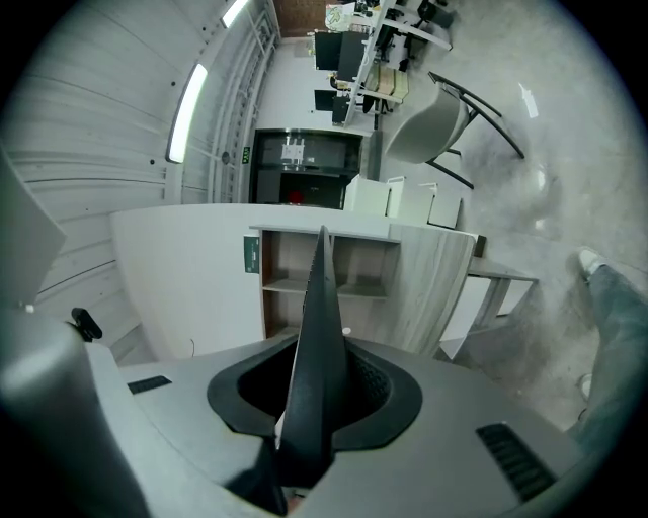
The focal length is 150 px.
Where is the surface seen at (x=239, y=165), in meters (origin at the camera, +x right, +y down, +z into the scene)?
(-1.630, -1.827, 2.482)

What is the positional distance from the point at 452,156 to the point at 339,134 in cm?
255.0

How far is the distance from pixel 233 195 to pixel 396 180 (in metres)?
2.867

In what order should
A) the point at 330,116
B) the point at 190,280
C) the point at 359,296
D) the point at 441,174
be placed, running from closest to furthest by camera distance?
the point at 359,296 → the point at 190,280 → the point at 441,174 → the point at 330,116

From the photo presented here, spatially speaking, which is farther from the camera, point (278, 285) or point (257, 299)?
point (257, 299)

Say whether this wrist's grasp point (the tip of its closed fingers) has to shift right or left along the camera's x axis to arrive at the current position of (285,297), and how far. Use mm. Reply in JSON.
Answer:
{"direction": "left", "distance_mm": 198}

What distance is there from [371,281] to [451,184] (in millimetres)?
1216

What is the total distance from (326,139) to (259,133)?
1.482 metres

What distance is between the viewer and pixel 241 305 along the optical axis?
80.1 centimetres

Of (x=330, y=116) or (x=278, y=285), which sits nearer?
(x=278, y=285)

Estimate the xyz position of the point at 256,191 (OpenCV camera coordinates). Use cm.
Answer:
(-146.2, -148.3, 303.8)

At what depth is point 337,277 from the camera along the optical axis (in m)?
0.757

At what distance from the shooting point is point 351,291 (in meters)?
0.672

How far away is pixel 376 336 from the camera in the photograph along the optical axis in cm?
70.0

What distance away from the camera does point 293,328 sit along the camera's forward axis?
824 millimetres

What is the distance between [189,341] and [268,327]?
2.800 ft

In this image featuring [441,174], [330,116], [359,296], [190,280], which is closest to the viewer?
[359,296]

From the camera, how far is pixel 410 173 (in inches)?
66.46

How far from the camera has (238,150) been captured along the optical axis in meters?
2.379

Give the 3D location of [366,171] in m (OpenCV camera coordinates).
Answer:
(0.879, -1.826, 2.864)

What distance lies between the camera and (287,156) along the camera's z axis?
2836 mm

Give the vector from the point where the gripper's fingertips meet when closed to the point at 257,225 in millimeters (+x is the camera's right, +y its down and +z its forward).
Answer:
(-258, -191, 473)

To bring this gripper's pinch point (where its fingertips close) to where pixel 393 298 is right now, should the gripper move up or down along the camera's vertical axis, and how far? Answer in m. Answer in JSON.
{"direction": "down", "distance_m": 0.111}

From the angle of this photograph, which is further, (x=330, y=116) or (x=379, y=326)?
(x=330, y=116)

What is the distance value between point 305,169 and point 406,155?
2806 mm

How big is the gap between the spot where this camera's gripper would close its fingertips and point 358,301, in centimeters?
74.2

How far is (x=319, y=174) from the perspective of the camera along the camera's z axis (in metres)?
2.955
